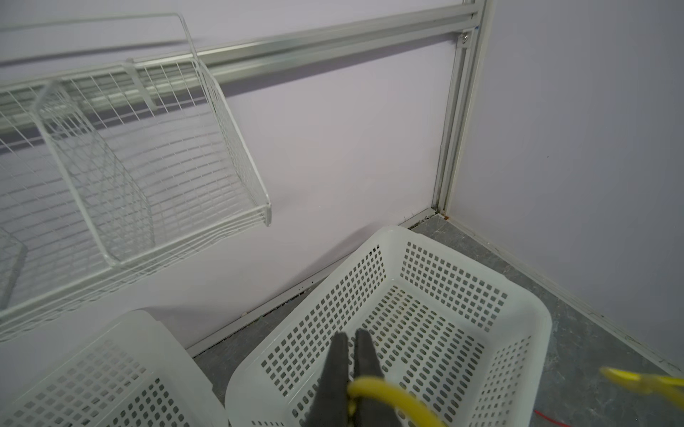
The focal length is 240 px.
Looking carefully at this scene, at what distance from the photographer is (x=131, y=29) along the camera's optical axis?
22.3 centimetres

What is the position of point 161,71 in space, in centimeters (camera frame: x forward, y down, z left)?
(23.5, -12.7, 18.2)

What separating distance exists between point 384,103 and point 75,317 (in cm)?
54.9

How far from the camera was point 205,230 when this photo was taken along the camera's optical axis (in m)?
0.178

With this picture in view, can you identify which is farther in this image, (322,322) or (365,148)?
(365,148)

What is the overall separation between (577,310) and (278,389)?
501mm

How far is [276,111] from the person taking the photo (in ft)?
1.113

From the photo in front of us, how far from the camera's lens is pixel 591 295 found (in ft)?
1.445

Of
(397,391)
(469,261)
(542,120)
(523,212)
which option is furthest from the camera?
(523,212)

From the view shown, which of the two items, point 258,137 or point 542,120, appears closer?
point 258,137

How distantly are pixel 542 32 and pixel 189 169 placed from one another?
541mm

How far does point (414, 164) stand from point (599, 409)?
45.6 cm

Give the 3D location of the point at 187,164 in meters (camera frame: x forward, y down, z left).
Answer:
(0.300, -0.053, 0.200)

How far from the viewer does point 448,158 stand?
0.570 meters

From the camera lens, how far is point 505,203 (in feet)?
1.687

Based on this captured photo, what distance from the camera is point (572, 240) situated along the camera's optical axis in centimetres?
43.3

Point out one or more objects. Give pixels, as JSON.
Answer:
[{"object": "yellow cable", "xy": [369, 387]}]

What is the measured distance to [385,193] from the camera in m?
0.552
